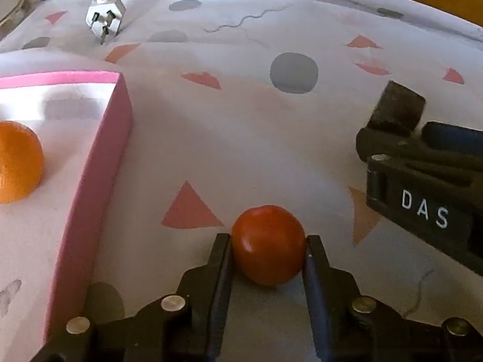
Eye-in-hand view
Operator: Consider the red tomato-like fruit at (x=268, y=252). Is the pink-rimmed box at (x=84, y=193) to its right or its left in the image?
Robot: Left.
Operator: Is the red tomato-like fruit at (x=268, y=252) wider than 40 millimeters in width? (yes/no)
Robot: No.
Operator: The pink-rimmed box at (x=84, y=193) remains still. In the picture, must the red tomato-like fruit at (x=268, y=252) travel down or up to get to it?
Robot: Up.
